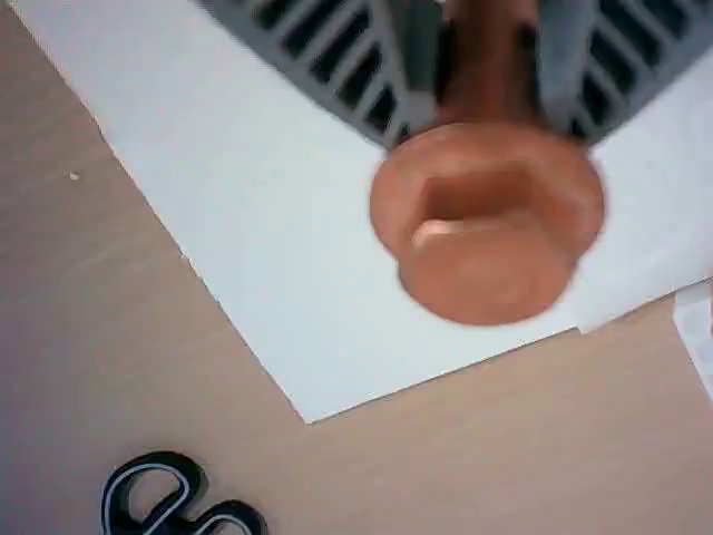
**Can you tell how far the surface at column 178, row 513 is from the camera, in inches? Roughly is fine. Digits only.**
12

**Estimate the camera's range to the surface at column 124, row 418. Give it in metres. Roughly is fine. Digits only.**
0.31

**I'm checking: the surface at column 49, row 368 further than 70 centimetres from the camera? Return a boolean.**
false

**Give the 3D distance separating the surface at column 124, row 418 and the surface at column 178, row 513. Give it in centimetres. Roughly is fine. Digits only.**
7

